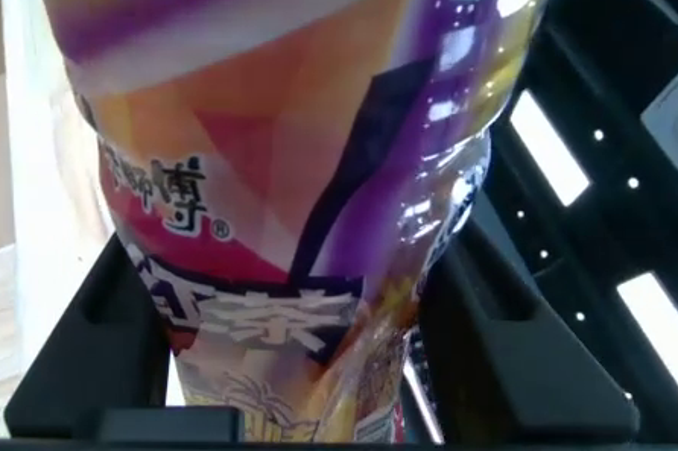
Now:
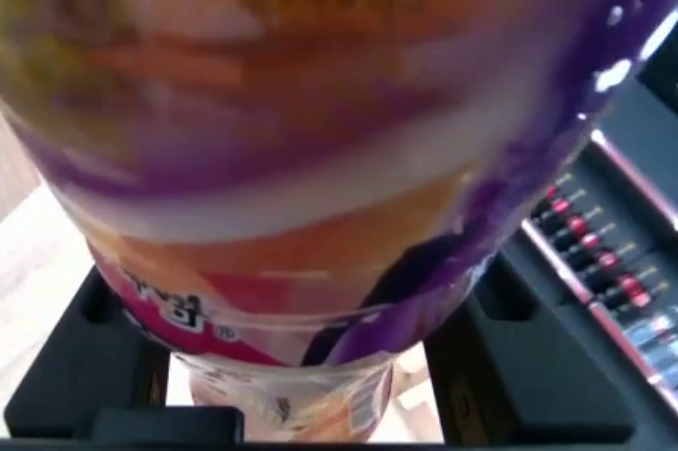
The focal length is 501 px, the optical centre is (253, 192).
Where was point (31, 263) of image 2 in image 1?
out of view
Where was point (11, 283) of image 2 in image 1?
out of view
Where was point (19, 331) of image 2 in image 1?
out of view
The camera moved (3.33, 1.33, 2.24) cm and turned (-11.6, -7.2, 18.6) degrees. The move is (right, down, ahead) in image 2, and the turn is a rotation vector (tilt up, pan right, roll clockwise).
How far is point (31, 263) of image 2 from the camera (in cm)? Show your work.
In image 1: out of view, so can't triangulate
Estimated depth: about 34.5 cm
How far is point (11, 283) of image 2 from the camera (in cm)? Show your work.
In image 1: out of view, so can't triangulate
Estimated depth: about 35.3 cm
